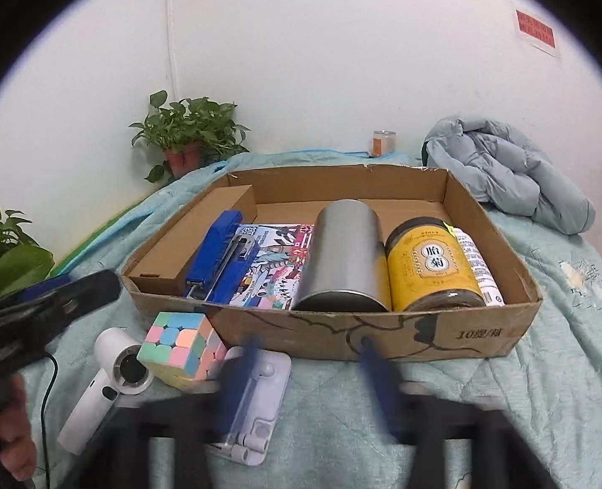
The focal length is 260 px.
Input: How far away from the viewer does point (x=196, y=152) sit, in centimetres?
Output: 92.4 cm
Input: How far away from the viewer does point (x=328, y=429) sit, in centimetres?
Output: 16.2 cm
Input: How far away from the viewer does point (x=198, y=80) sit, in centimetres?
Output: 89.1 cm
Input: How far away from the viewer does point (x=299, y=184) sit, in centimetres?
Output: 50.4 cm
Input: How far away from the viewer does point (x=318, y=189) sit, in centimetres?
Output: 50.1 cm
Input: How far away from the viewer does point (x=408, y=301) sit, in centimetres?
Output: 17.8 cm
